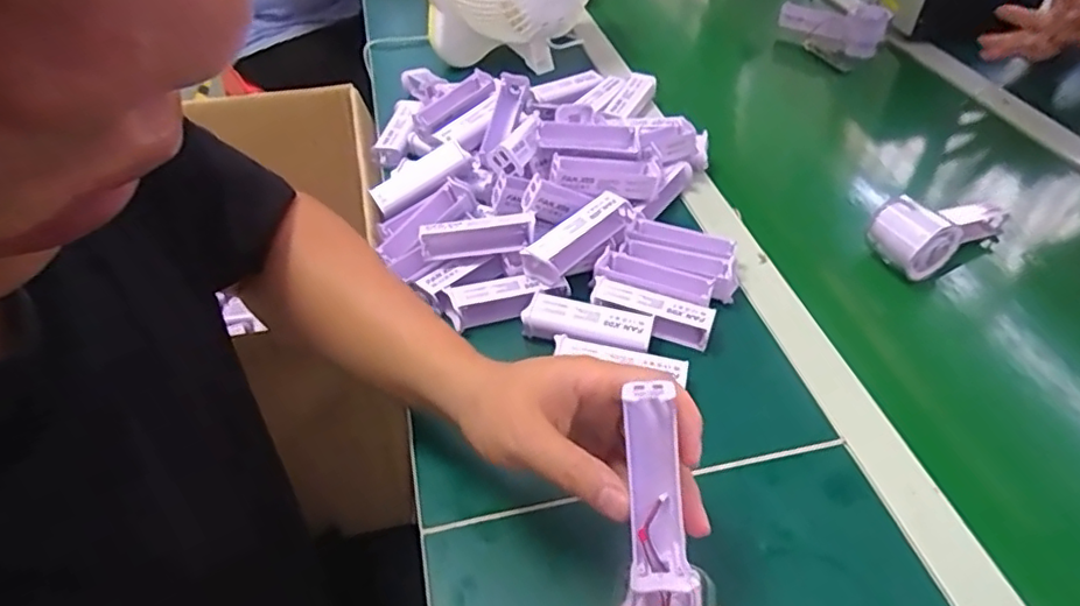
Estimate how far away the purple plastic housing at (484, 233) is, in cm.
58.7
